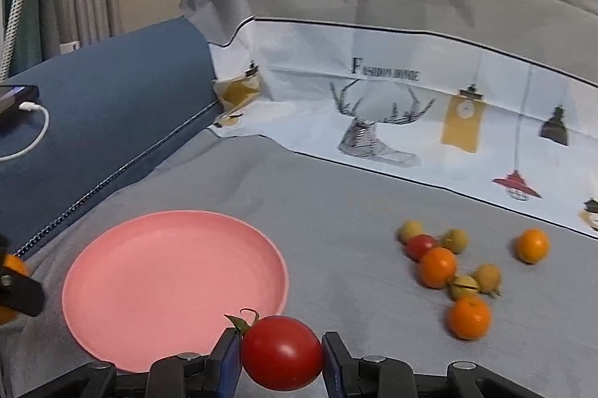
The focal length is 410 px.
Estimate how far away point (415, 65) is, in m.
0.58
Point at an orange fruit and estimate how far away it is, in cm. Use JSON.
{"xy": [470, 318], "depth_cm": 31.6}
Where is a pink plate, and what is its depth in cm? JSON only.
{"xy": [151, 291], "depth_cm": 35.0}
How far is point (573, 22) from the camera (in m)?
0.46
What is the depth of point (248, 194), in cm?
48.3
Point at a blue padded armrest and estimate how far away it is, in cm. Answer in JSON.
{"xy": [115, 97], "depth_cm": 43.3}
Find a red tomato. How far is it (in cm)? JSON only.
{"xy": [282, 355], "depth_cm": 12.5}
